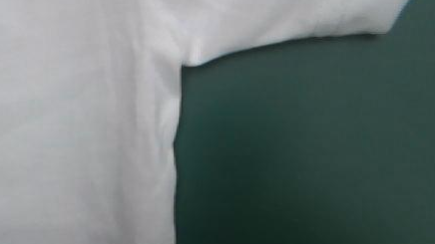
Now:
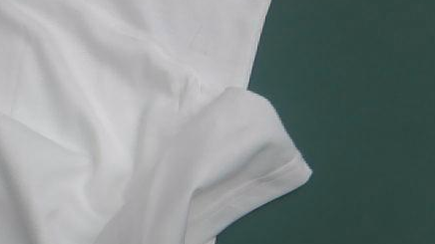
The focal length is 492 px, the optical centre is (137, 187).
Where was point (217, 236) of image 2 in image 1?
out of view
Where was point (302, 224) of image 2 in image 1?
out of view
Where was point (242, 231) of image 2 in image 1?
out of view
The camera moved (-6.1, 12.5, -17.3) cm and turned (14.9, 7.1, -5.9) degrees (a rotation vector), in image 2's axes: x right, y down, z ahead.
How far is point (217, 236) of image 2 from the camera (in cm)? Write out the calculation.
In image 1: out of view, so can't triangulate
Depth by eye ≈ 31.2 cm
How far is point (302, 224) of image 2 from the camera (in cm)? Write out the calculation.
In image 1: out of view, so can't triangulate
Depth by eye ≈ 31.0 cm
